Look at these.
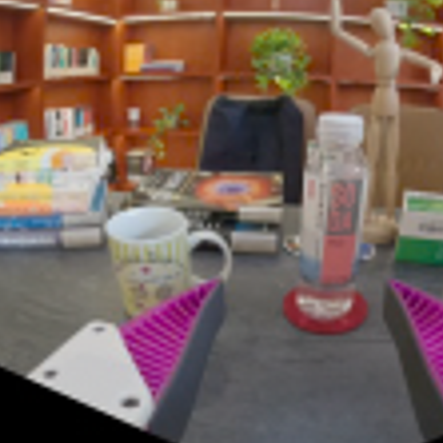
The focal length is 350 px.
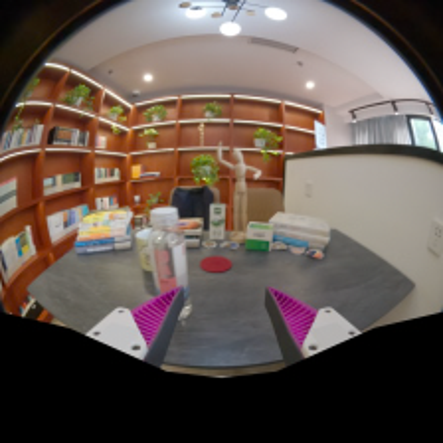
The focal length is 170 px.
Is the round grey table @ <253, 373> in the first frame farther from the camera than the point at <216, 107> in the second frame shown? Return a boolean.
False
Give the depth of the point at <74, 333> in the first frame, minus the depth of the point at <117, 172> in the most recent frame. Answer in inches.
-74.2 inches.
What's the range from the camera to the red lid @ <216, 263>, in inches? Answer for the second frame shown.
Approx. 18.3 inches.
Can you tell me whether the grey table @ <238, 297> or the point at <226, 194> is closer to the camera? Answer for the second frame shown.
The grey table @ <238, 297>.
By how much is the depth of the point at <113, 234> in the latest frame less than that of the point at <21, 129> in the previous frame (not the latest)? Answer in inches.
45.2 inches.
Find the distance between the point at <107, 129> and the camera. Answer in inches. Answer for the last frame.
Approx. 72.2 inches.
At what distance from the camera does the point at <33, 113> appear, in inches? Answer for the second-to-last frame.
Approx. 66.3 inches.
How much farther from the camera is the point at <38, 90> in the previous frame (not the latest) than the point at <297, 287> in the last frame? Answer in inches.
50.1 inches.
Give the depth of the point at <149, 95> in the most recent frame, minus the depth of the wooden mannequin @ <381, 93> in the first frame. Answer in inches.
65.4 inches.
